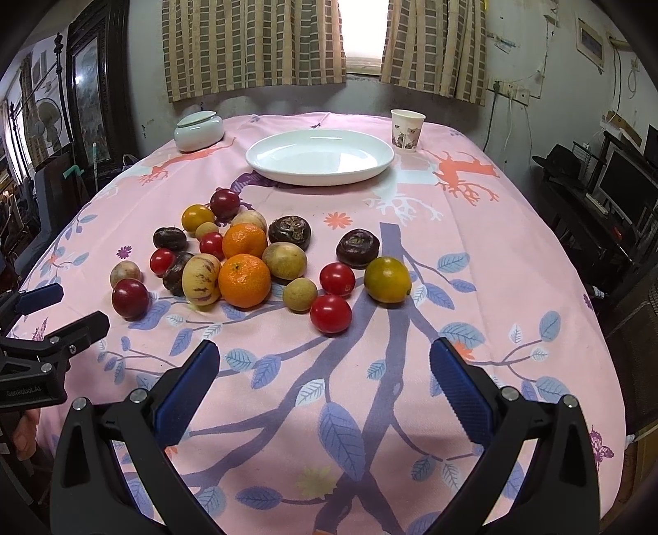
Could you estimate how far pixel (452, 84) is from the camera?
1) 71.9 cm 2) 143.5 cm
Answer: 1
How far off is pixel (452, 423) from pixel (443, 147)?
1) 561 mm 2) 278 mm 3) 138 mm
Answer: 1
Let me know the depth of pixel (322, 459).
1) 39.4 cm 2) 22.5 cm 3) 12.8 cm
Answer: 3
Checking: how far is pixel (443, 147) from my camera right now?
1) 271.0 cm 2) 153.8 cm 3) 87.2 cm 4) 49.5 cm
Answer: 4
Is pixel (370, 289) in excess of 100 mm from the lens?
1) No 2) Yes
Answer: 2
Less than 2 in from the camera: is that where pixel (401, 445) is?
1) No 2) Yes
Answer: 1
